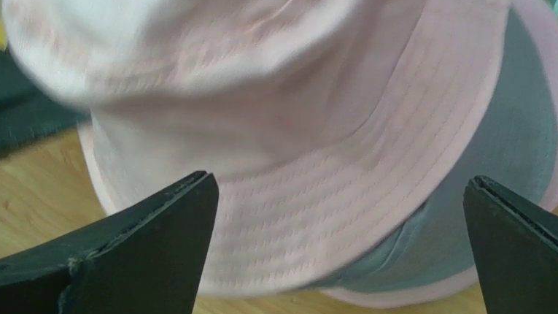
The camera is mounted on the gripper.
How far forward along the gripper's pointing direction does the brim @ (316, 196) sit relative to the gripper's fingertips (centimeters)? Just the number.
2.0
